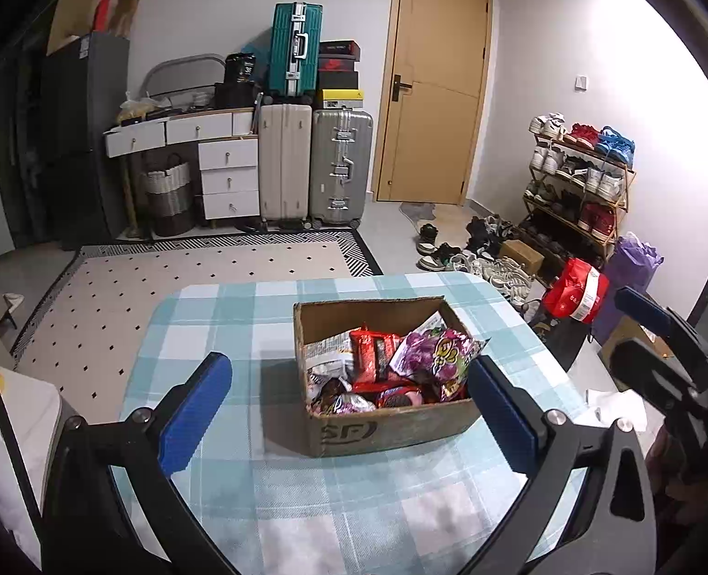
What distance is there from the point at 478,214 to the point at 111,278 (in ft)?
9.435

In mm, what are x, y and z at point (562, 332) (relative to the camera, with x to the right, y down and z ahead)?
(811, 184, 878)

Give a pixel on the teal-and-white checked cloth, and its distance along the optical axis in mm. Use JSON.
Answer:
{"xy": [339, 515], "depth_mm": 231}

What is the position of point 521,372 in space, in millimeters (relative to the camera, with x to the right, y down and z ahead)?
(289, 149, 412)

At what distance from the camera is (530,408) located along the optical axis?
0.068m

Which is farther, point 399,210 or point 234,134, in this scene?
point 399,210

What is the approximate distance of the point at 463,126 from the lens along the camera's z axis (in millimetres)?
2092

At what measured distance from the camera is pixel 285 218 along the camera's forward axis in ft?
5.595

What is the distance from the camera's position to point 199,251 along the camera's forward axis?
1.438 metres

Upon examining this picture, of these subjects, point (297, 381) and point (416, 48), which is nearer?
point (297, 381)

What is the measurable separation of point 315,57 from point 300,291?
4.846ft

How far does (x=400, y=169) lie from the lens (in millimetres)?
2210

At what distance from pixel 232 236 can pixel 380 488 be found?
1645 millimetres

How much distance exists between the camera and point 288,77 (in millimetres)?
1228

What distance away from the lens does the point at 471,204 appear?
250.4 cm

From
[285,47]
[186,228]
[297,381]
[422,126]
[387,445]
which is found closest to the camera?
[387,445]

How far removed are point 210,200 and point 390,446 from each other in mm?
1661

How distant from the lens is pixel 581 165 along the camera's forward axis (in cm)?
113.9
